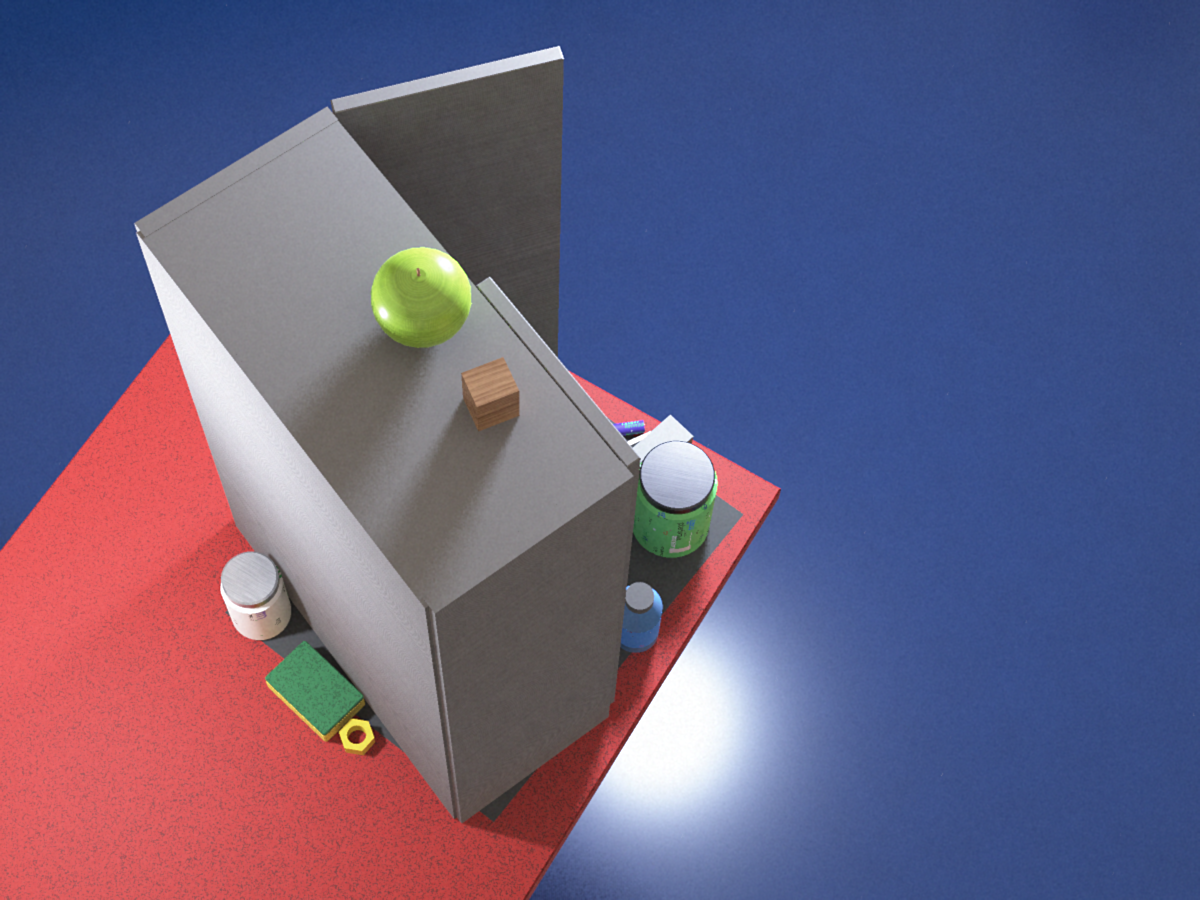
The z-distance from the camera to the nut seen at (x=353, y=727) is 2.2 m.
Seen from the camera, the bottle seen at (x=640, y=618) lies at a depth of 2.2 m.
Along the camera's viewing axis, the spot at pixel (x=816, y=413) is 3.3 m out.
The image puts the jar seen at (x=255, y=595) at a depth of 2.2 m.
The range from the camera to the spot at pixel (x=297, y=658) is 2.2 m.
